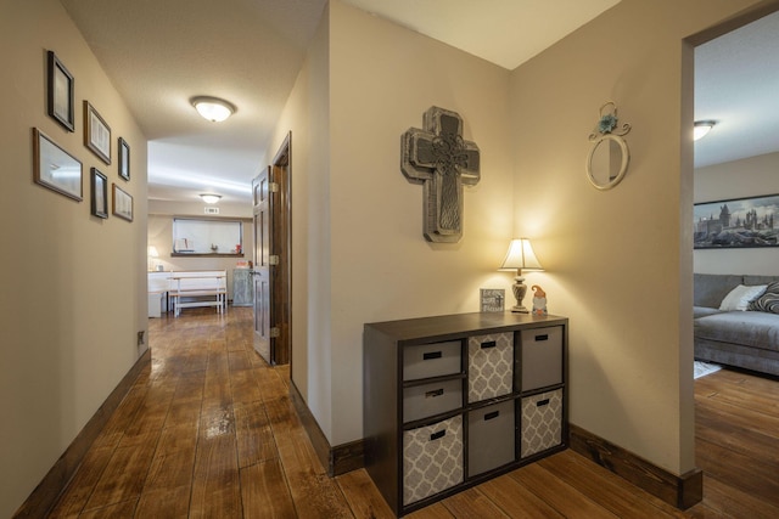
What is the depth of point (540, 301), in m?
1.92
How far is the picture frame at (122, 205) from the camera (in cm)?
250.6
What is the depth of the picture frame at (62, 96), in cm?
155.6
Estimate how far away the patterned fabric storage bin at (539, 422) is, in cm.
171.7
